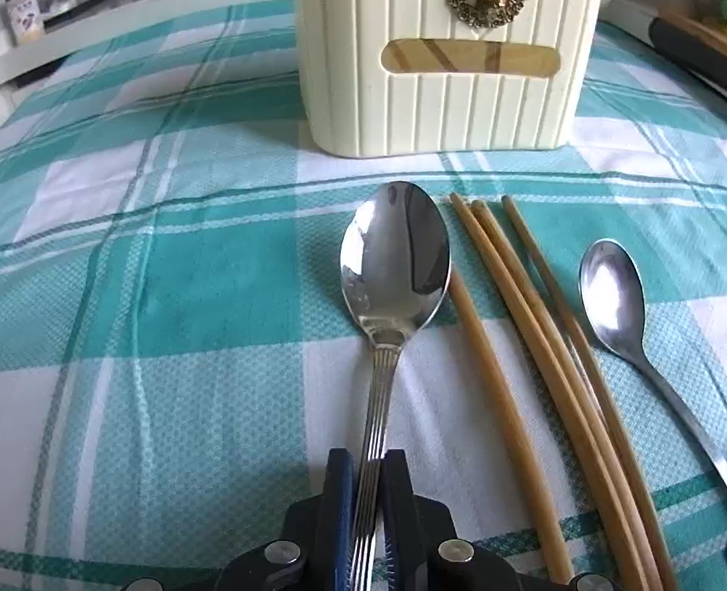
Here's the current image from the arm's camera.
The spot at pixel (59, 308) — depth?
(A) 0.170 m
(B) 0.078 m
(C) 0.035 m
Answer: A
What's the distance to the spot at pixel (114, 390) from the camera position?
(A) 0.140 m
(B) 0.302 m
(C) 0.649 m
(D) 1.396 m
Answer: A
Report the depth value at the spot at pixel (469, 361).
(A) 0.079 m
(B) 0.043 m
(C) 0.147 m
(D) 0.274 m
Answer: C
Is the spot at pixel (344, 108) nearer the camera than the spot at pixel (723, 348), or is it the reverse?
(A) the spot at pixel (723, 348)
(B) the spot at pixel (344, 108)
Answer: A
